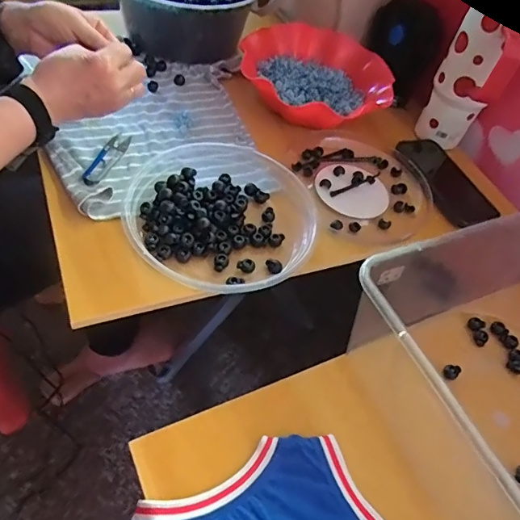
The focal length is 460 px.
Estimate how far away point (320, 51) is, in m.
0.701
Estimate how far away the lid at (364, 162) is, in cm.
62.3
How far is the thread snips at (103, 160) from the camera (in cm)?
56.3
